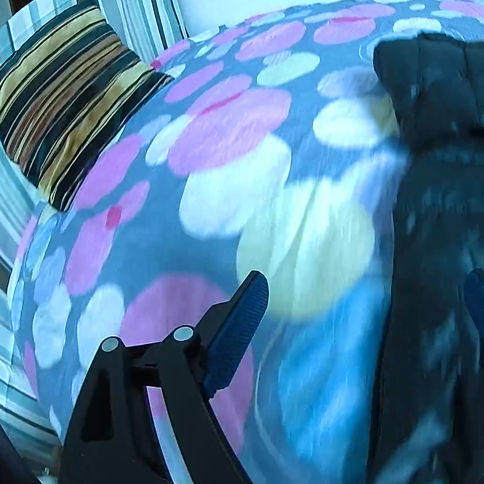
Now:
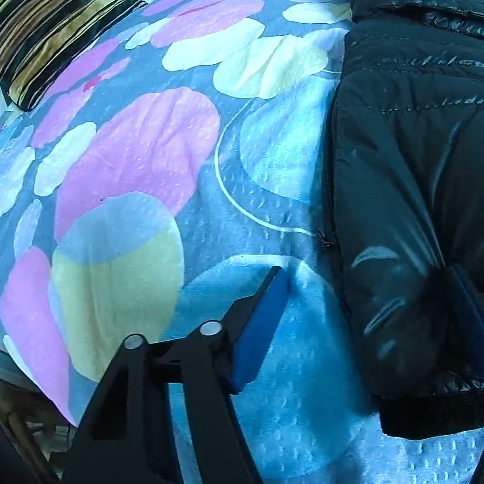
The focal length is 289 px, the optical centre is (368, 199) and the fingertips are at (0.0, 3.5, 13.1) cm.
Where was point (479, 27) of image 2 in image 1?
out of view
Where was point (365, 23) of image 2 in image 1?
[420, 165]
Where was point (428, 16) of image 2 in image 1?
out of view
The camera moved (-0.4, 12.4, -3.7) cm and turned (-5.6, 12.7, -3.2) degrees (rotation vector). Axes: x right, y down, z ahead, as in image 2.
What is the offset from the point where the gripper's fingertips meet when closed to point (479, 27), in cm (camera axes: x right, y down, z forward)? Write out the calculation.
In image 1: out of view, so can't triangulate
Depth by eye ≈ 24.2 cm
Right of the camera ≈ 11.4 cm
Down from the camera ≈ -17.7 cm
Offset = (right, down, depth) - fingertips = (11.4, -17.7, 24.2) - (0.0, 3.5, 13.1) = (11.4, -21.2, 11.1) cm
Between the fingers? no
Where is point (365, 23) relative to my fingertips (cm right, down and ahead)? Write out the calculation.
In image 1: (420, 165)
Lens distortion: too large to triangulate
Depth by eye ≈ 21.8 cm
Right of the camera ≈ -0.3 cm
Down from the camera ≈ -15.4 cm
Offset = (right, down, depth) - fingertips = (-0.3, -15.4, 21.8) - (0.0, 3.5, 13.1) = (-0.3, -18.9, 8.7) cm
Between the fingers? no
